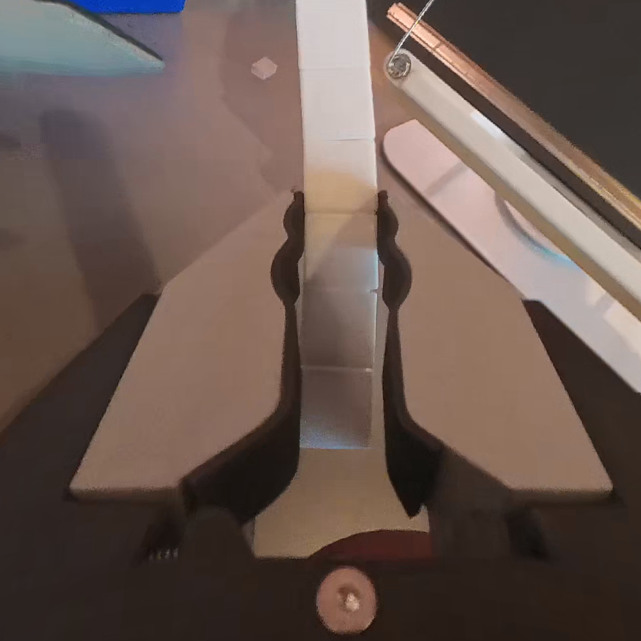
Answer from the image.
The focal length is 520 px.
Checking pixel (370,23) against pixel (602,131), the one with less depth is pixel (602,131).
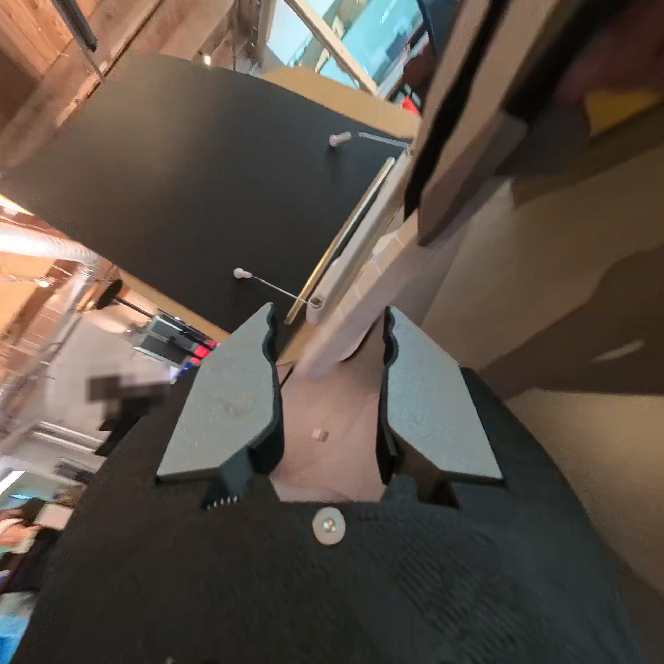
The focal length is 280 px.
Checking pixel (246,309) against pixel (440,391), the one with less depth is pixel (440,391).
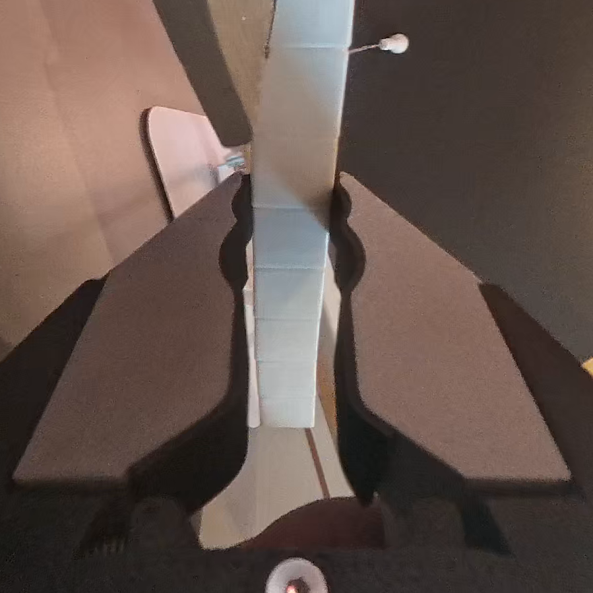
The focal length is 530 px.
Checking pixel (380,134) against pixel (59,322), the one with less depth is pixel (59,322).
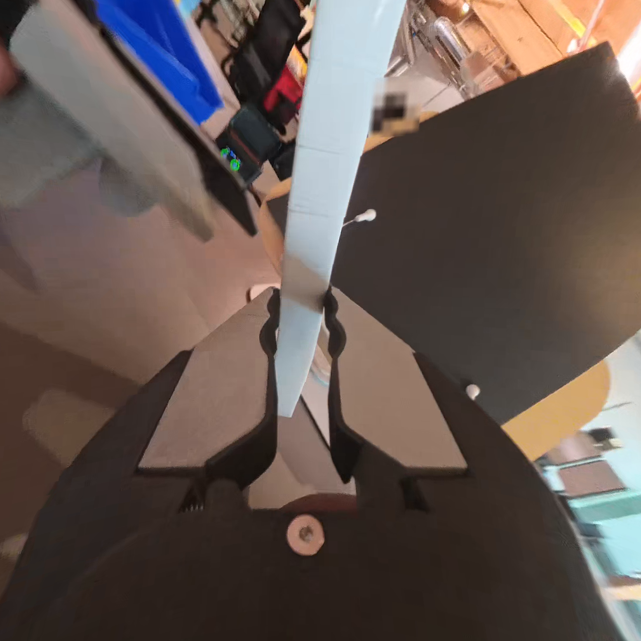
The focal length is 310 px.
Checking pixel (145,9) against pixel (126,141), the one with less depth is pixel (126,141).
